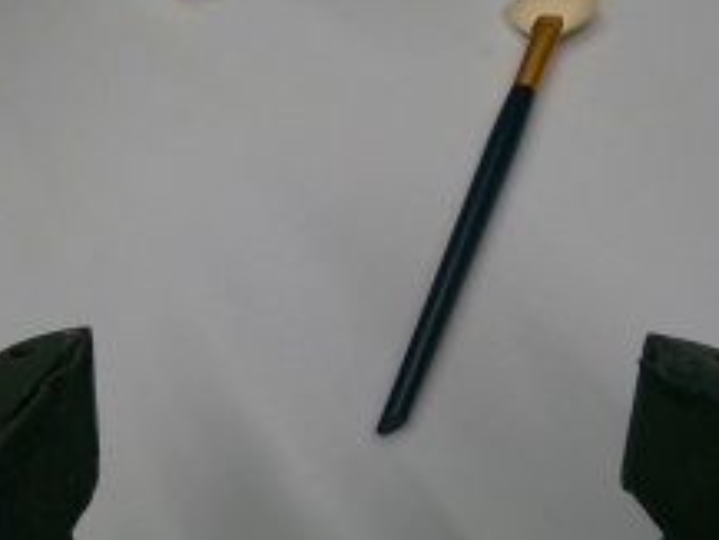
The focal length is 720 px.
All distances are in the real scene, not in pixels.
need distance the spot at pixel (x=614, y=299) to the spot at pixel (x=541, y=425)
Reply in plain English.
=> As the crow flies, the spot at pixel (x=614, y=299) to the spot at pixel (x=541, y=425) is 37 mm.
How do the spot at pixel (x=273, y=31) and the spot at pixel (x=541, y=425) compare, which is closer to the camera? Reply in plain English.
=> When the spot at pixel (x=273, y=31) and the spot at pixel (x=541, y=425) are compared by distance to the camera, the closer is the spot at pixel (x=541, y=425).
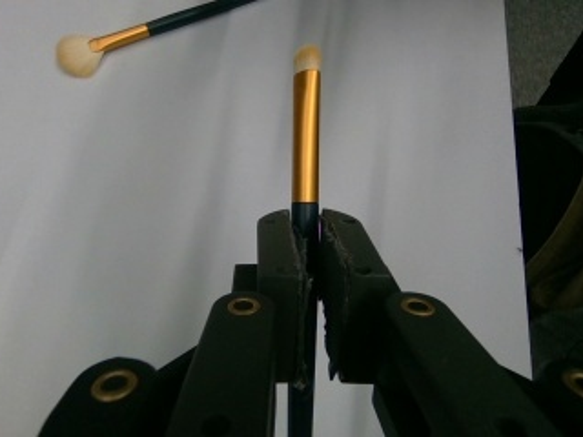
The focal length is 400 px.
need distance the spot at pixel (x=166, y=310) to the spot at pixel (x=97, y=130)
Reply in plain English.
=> As the crow flies, the spot at pixel (x=166, y=310) to the spot at pixel (x=97, y=130) is 110 mm.
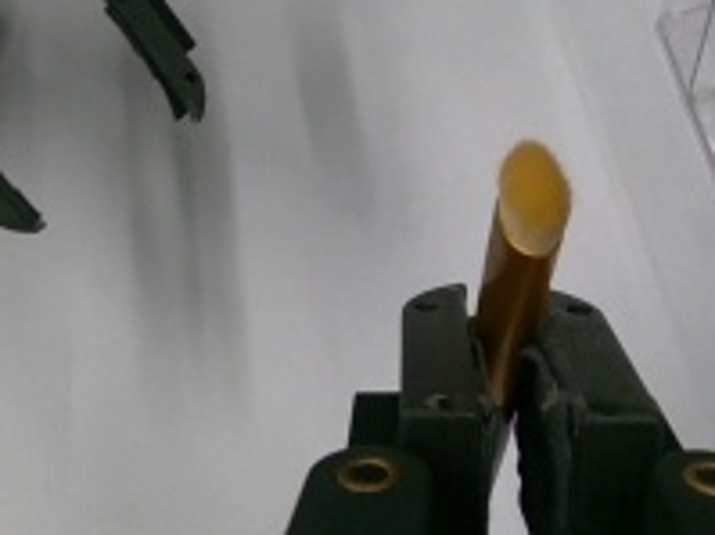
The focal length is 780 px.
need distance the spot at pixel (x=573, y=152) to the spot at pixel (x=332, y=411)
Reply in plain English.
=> As the crow flies, the spot at pixel (x=573, y=152) to the spot at pixel (x=332, y=411) is 129 mm.
